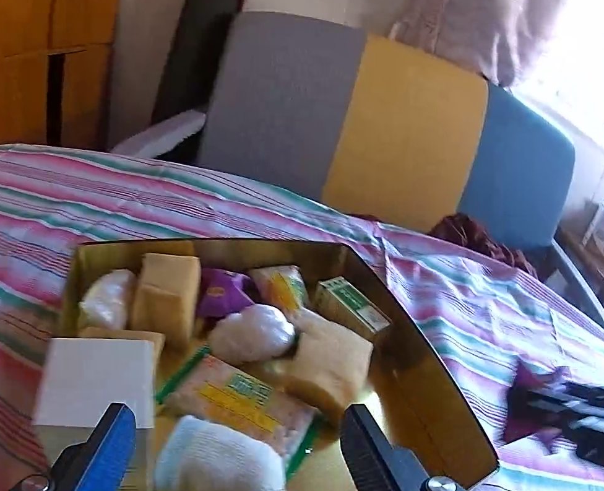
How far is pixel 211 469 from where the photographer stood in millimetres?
172

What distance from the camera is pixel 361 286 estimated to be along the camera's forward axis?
0.383m

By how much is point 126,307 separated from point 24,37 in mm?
977

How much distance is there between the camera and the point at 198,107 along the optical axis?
1073 mm

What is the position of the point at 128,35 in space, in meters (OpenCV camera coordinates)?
(-0.604, -0.830, 1.183)

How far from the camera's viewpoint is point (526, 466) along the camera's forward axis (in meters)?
0.280

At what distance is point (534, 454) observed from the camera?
0.973ft

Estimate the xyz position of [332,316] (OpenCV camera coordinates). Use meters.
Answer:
(0.028, 0.063, 0.342)

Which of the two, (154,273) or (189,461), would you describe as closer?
(189,461)

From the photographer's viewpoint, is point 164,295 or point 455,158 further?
point 455,158

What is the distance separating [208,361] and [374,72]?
955 millimetres

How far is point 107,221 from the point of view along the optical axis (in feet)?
1.385

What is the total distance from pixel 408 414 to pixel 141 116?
1.405 metres

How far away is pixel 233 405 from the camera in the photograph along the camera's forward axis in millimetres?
234

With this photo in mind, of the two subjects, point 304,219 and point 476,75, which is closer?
point 304,219

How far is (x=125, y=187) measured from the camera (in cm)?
50.5

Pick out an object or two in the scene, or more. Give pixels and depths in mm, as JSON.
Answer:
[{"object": "green box", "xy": [354, 302], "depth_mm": 340}, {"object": "white box", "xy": [97, 382], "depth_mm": 136}, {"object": "gold tray", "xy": [431, 370], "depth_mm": 289}, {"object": "cracker packet", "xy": [239, 395], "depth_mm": 242}, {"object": "purple packet", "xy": [221, 290], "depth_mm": 321}]

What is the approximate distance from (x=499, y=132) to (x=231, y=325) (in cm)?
103.6
